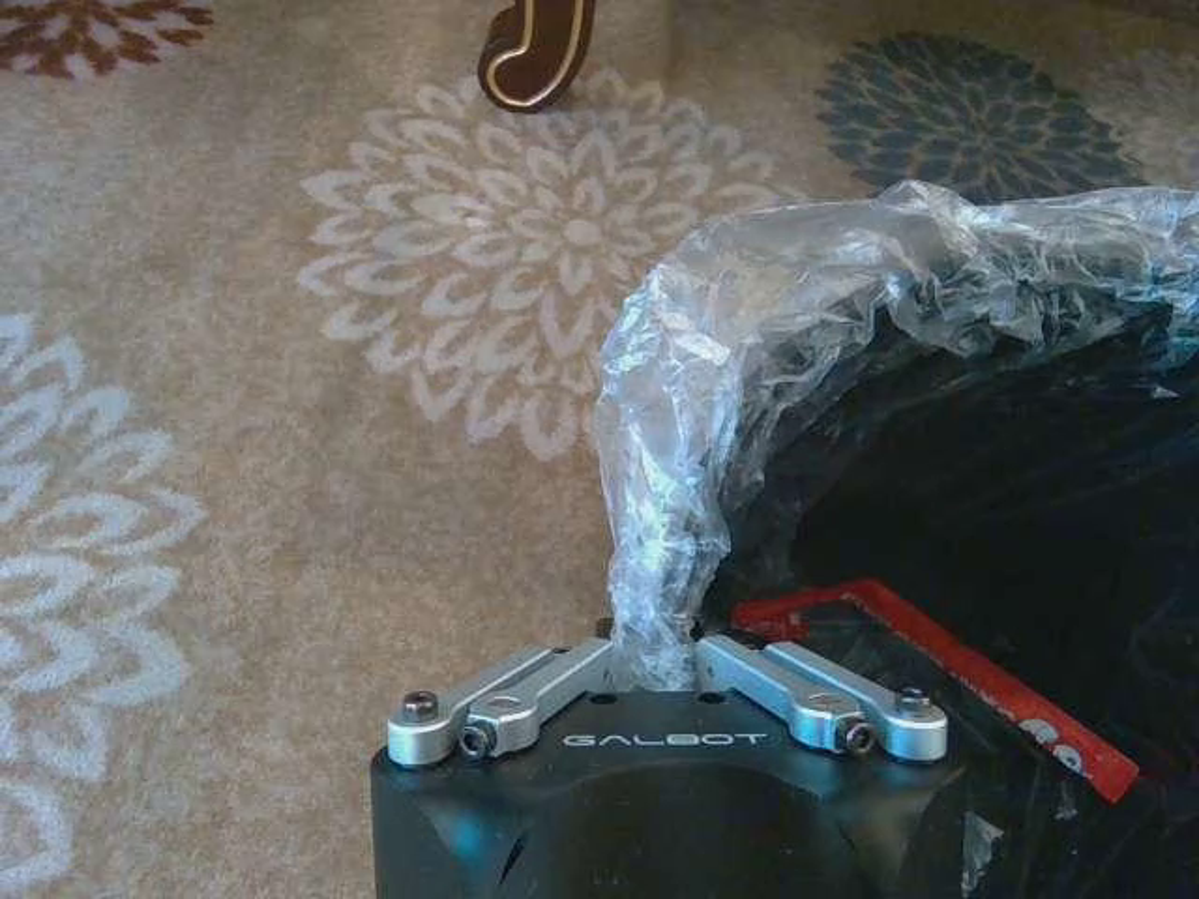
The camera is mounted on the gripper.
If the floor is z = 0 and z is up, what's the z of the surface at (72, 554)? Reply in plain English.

Its height is 0 mm.

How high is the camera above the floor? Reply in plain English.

It's 470 mm up.

